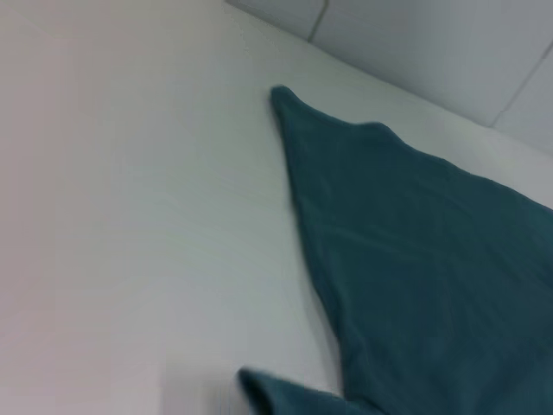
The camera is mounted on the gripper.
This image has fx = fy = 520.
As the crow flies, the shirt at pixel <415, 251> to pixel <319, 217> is 9.2 centimetres.
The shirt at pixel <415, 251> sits 44.3 centimetres from the camera.
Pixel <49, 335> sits 22.6 centimetres from the camera.
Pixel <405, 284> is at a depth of 39.1 centimetres.
